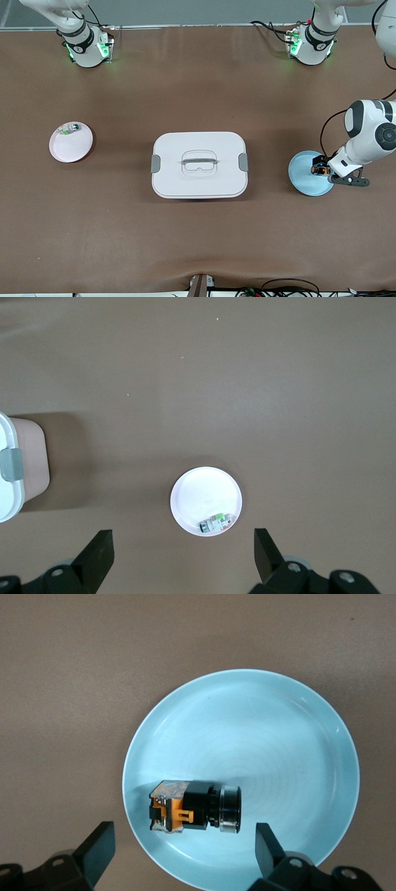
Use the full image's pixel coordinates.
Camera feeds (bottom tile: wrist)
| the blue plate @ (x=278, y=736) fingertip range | 10.6 cm |
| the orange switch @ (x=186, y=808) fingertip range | 1.8 cm |
